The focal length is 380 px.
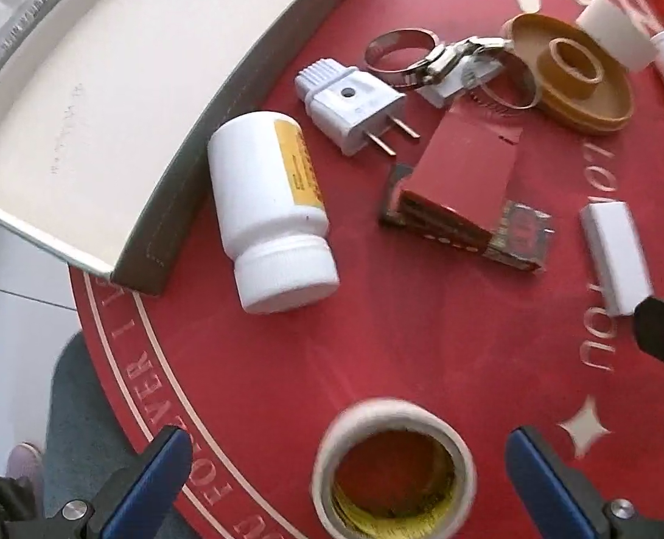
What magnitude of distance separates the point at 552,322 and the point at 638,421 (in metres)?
0.093

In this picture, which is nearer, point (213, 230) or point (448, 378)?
point (448, 378)

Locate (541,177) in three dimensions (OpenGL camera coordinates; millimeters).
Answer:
(125, 60, -198)

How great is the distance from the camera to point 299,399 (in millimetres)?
170

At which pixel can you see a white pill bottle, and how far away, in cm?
(269,212), 14.8 cm

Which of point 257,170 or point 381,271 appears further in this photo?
point 381,271

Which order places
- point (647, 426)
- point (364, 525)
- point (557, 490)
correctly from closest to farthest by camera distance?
1. point (557, 490)
2. point (364, 525)
3. point (647, 426)

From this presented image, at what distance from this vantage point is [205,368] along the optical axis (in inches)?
6.90

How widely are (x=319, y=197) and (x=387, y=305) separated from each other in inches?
2.43

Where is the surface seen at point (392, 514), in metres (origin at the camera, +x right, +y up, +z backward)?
(0.029, -0.118, -0.151)

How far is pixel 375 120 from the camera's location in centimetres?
19.1

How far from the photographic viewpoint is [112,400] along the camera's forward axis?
17.2 cm

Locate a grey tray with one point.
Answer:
[267, 64]

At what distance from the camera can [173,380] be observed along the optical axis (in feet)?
0.572

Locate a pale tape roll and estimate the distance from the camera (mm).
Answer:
[392,479], 159 mm

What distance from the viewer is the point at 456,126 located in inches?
7.36

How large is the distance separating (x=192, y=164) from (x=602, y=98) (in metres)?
0.268

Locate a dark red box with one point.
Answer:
(463, 168)

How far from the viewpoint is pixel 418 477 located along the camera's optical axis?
158 mm

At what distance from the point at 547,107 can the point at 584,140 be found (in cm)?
3.7

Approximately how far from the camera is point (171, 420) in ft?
0.555

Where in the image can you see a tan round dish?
(569, 73)

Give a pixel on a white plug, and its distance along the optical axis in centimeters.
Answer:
[352, 106], 18.7 centimeters
